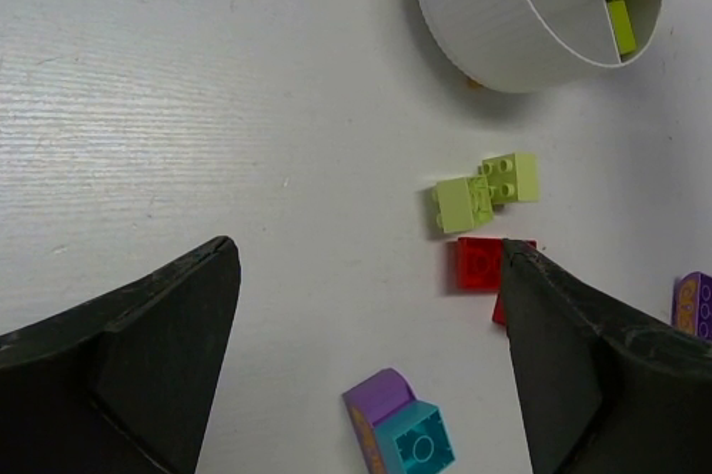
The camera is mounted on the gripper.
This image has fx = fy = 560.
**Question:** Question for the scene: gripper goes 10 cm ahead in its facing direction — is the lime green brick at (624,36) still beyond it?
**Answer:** yes

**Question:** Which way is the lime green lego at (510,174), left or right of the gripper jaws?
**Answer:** right

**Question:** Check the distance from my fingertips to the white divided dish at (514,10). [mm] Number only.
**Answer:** 192

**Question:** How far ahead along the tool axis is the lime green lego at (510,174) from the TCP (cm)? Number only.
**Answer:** 15.5

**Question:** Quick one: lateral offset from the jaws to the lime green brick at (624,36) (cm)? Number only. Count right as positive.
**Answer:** 14.7

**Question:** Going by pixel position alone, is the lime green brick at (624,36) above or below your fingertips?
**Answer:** above

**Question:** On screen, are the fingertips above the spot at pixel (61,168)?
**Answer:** no

